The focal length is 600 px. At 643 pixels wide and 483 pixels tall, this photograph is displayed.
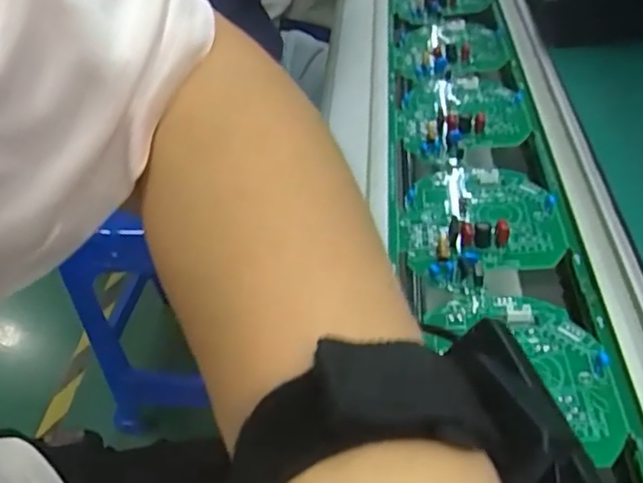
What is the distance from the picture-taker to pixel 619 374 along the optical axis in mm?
244

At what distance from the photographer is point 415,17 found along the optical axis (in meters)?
0.54

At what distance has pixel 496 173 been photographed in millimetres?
350

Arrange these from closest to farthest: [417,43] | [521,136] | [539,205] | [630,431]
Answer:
[630,431]
[539,205]
[521,136]
[417,43]

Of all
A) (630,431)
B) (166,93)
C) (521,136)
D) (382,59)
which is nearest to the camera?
(166,93)

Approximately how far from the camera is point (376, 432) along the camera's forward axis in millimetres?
122

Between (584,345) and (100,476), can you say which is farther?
(100,476)

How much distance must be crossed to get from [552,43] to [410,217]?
0.20 meters

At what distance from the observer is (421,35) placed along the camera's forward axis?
506mm

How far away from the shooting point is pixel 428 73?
45.2 centimetres

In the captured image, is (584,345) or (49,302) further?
(49,302)

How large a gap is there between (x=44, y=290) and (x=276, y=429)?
110.1 centimetres

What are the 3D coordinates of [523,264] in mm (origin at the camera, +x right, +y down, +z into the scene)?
(102, 12, 302)

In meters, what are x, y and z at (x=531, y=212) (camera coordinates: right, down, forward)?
(0.115, -0.016, 0.327)

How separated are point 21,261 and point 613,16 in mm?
388

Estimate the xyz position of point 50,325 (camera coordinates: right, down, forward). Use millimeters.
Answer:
(-529, 165, 1161)

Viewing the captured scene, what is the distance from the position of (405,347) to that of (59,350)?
1.21 metres

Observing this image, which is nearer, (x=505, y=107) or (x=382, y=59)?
(x=505, y=107)

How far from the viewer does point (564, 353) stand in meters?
0.26

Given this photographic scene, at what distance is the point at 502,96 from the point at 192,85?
0.935ft

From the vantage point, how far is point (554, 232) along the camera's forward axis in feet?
1.03

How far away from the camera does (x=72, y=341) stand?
3.892ft

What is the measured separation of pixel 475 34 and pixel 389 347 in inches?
16.78
